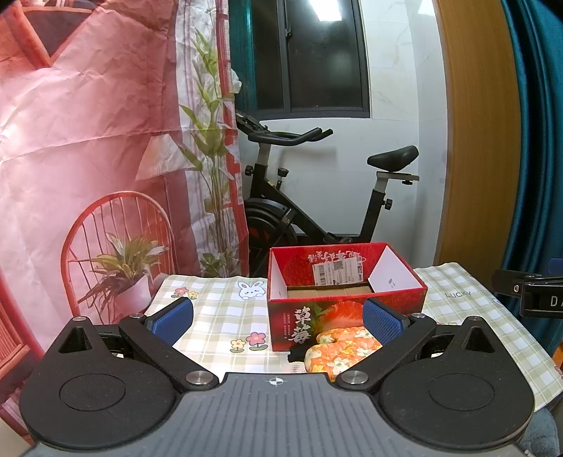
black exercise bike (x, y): 302,220
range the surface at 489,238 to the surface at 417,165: 0.681 meters
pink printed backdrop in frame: yes
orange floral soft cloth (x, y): 343,349
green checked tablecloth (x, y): 218,309
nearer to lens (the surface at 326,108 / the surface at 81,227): the surface at 81,227
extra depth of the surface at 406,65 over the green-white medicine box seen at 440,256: no green-white medicine box visible
